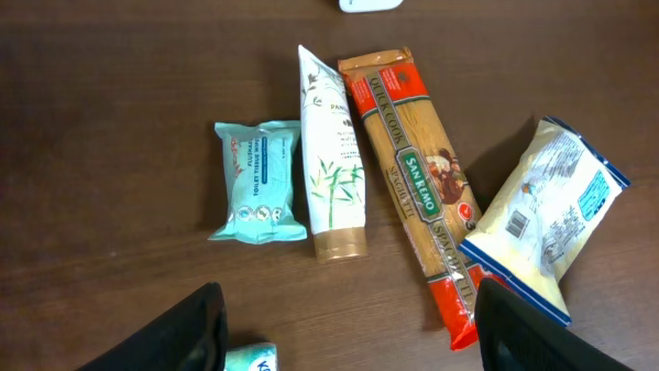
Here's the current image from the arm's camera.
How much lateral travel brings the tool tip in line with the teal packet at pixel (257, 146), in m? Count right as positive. -0.09
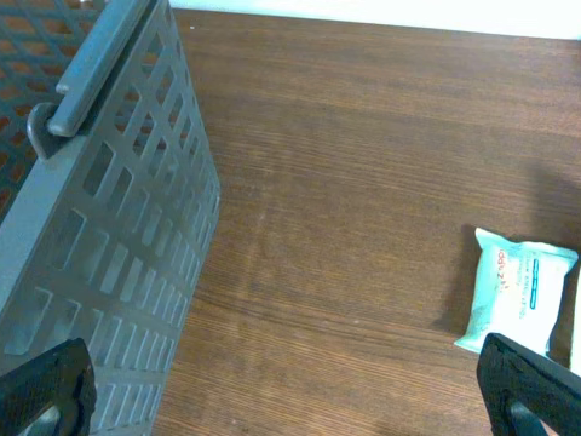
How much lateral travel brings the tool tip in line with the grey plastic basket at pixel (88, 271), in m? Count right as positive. -0.09
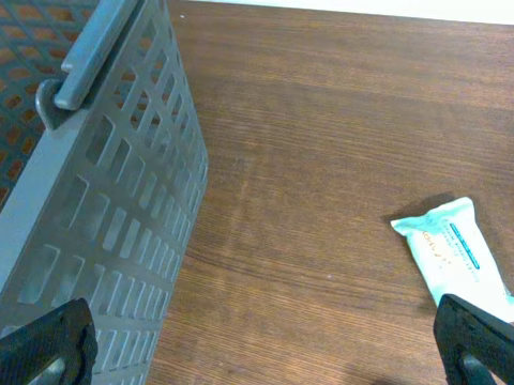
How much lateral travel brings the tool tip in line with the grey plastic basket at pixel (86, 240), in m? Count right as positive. -0.10
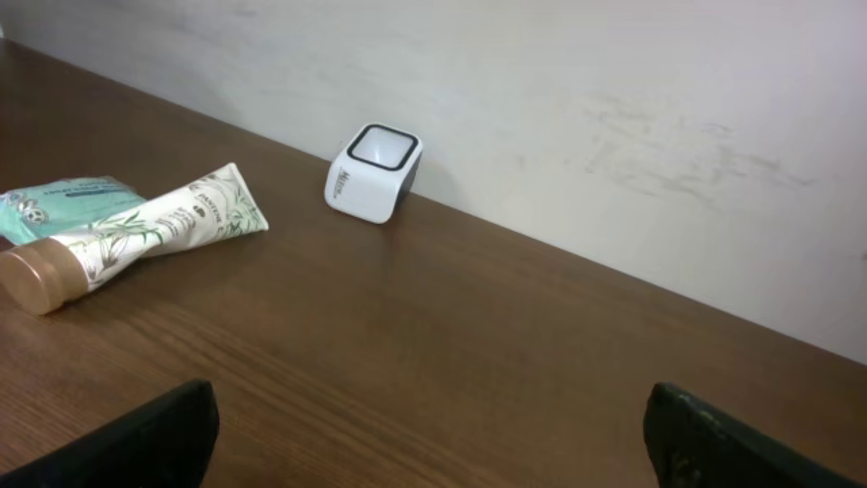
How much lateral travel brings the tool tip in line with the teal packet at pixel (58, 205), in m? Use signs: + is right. -0.30
